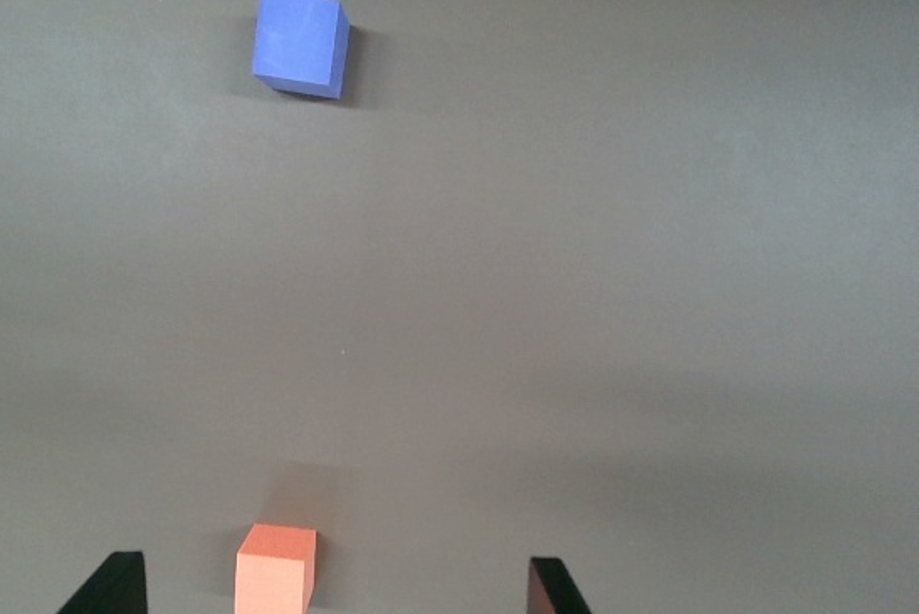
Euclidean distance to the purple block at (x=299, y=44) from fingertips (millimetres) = 421
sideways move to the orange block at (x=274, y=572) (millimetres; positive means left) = 83
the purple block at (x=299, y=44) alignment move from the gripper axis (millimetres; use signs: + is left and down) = [49, -234]
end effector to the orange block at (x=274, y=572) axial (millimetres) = 383
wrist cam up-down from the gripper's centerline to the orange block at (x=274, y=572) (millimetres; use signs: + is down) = 196
